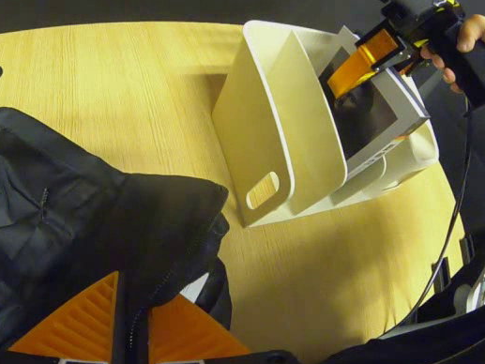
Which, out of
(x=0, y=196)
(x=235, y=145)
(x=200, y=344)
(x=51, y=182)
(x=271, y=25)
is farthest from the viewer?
(x=235, y=145)

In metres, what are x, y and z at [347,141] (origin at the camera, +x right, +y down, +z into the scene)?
(0.150, -0.058, 0.398)

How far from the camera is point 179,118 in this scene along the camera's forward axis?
46.7 centimetres

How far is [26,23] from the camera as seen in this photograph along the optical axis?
1.298 feet

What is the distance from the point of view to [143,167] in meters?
0.406

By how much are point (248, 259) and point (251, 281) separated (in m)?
0.034

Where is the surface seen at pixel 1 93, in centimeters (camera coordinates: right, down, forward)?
(-39.2, -17.4, 36.1)

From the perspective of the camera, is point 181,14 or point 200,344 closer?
point 200,344

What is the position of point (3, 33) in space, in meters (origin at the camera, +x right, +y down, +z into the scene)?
(-0.453, -0.355, 0.392)

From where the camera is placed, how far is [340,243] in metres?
0.482

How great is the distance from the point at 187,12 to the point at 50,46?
0.301m

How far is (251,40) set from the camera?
1.202 ft

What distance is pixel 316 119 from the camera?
0.380 metres

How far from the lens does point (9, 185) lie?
0.260 metres

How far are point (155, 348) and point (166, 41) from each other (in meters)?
0.611

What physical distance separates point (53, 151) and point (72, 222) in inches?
4.31

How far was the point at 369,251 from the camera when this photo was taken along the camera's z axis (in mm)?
502

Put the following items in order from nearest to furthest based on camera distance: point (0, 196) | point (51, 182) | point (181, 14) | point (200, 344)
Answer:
point (200, 344)
point (0, 196)
point (51, 182)
point (181, 14)

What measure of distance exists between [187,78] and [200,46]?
4.65 inches

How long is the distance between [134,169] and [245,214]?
17.1cm

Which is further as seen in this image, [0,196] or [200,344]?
[0,196]

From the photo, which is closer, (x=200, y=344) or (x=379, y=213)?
(x=200, y=344)

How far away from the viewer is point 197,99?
0.498 meters
